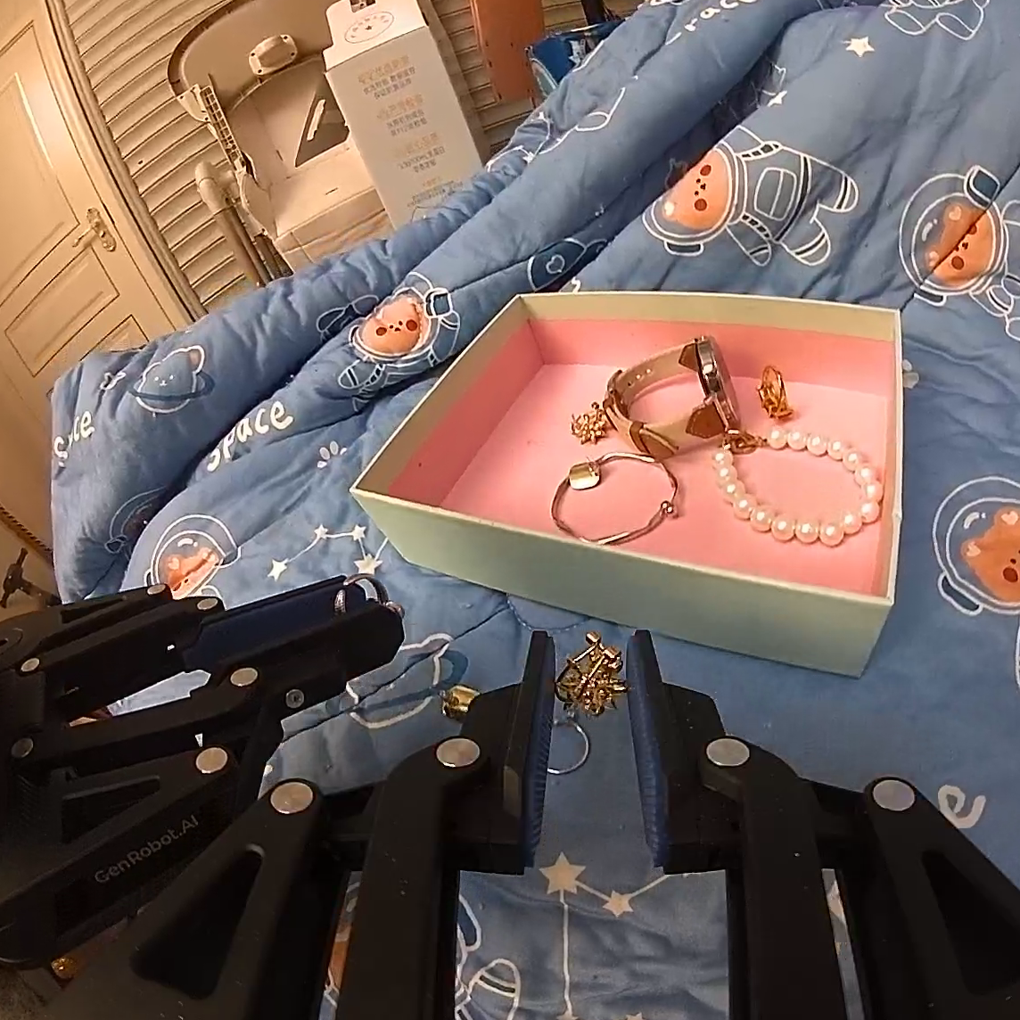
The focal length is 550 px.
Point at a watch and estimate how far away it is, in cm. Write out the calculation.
Position in the image: (704, 422)
Edge pixels: (615, 428), (730, 380)
Size in the image = sqrt((730 - 615)^2 + (428 - 380)^2) = 125 px
Actual size ≈ 5.5 cm
Depth = focal length * actual size / size in the image = 550 * 5.5 / 125 = 24.2 cm
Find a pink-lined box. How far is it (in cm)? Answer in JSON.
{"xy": [462, 487], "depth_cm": 26.6}
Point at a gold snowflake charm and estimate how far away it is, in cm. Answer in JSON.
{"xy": [590, 426], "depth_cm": 26.3}
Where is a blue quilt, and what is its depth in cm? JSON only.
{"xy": [982, 149], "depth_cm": 17.7}
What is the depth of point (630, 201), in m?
0.30
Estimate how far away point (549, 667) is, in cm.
10.9
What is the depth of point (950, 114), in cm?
17.3
